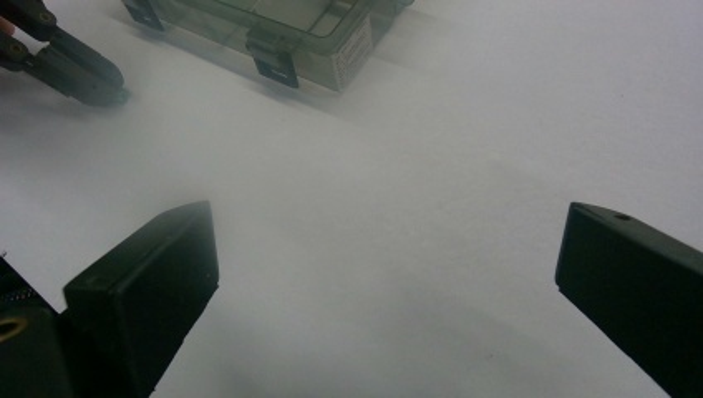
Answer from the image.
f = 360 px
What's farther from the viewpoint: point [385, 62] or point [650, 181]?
It would be point [385, 62].
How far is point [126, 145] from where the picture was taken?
Looks like 0.22 m.
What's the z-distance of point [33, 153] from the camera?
I'd estimate 0.23 m.
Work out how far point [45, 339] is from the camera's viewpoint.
I'd say 0.05 m.
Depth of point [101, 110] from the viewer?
Maybe 0.23 m.
